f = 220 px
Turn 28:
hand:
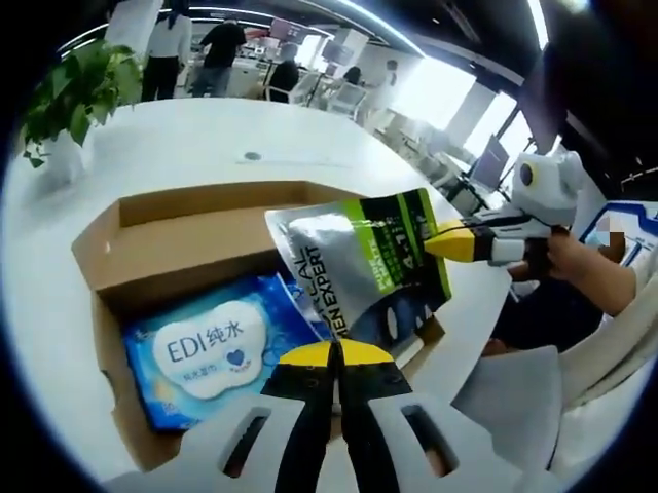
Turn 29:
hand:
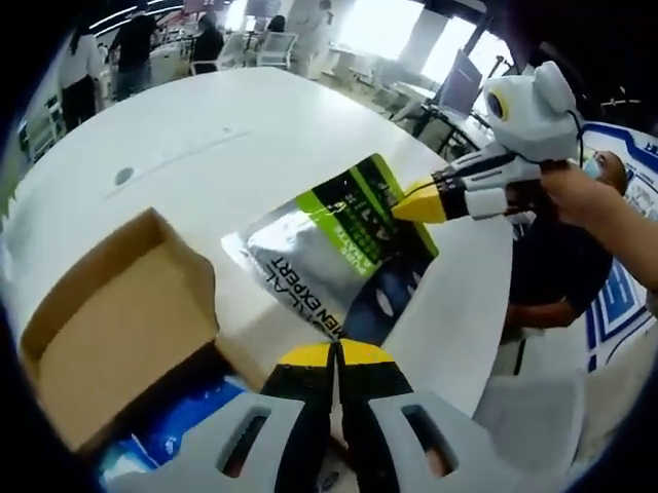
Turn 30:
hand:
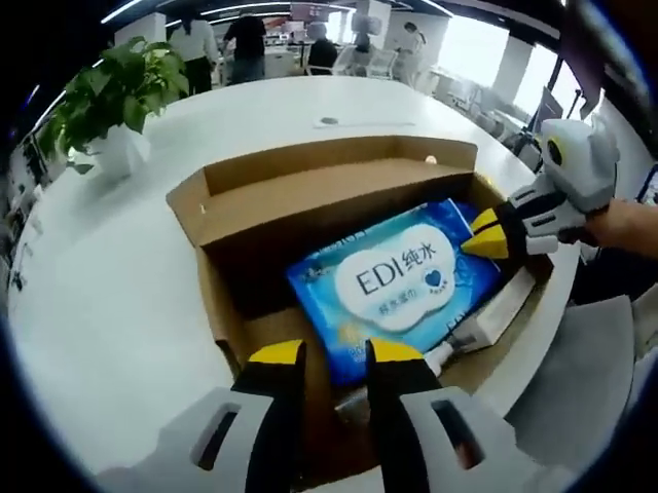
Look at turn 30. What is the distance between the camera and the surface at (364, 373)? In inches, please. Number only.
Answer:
5.3
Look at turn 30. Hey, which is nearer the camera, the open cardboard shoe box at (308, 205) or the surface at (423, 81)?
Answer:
open cardboard shoe box at (308, 205)
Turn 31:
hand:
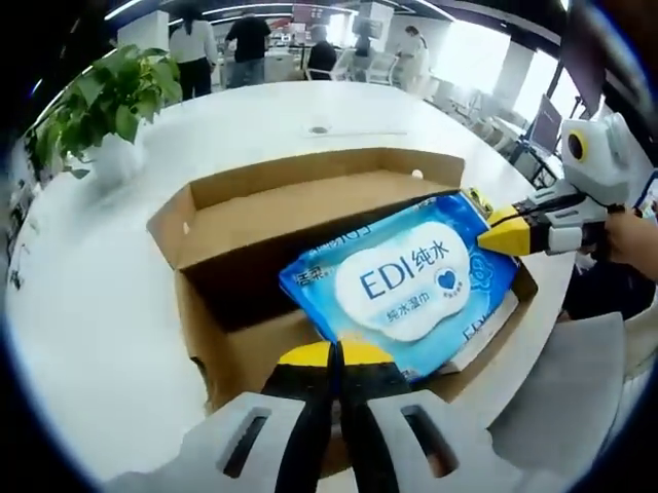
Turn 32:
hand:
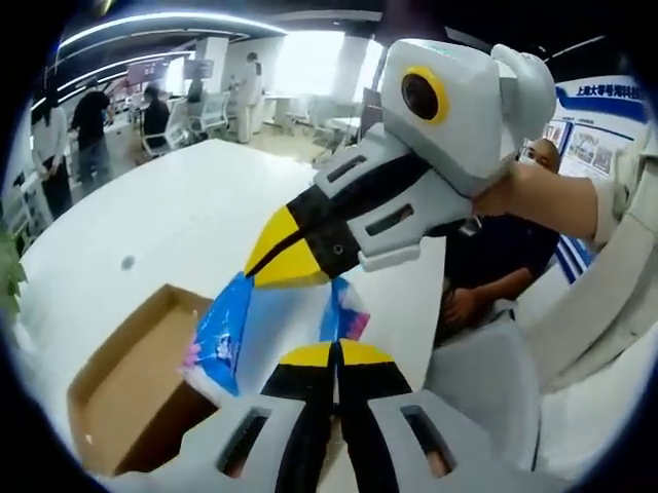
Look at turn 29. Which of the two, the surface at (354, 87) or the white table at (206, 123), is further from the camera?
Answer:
surface at (354, 87)
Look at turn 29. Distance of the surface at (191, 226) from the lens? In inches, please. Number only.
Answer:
8.3
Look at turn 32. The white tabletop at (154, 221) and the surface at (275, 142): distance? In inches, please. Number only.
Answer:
136.3
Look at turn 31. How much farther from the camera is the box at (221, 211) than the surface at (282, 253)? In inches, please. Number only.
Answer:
2.2
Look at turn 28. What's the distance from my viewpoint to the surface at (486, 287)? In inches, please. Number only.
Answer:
18.7
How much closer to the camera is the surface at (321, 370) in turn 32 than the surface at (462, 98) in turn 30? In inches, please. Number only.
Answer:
117.9
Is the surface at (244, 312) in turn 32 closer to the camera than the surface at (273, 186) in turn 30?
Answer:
yes
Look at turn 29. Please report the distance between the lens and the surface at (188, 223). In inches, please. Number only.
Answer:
8.4
